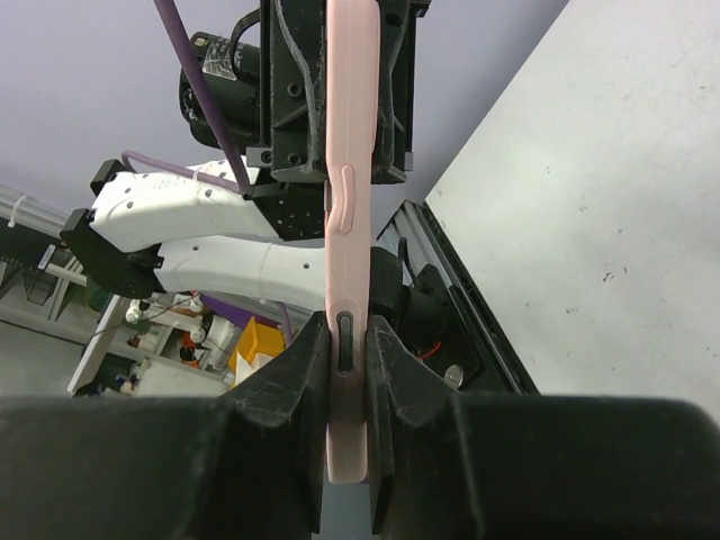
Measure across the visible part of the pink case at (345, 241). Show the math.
Physical size ≈ 1.2 cm
Edge pixels: (325, 241), (370, 241)
Size in the image = 370 - 325 = 45 px
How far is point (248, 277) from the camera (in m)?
0.46
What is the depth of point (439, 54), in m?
0.65
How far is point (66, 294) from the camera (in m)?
2.76
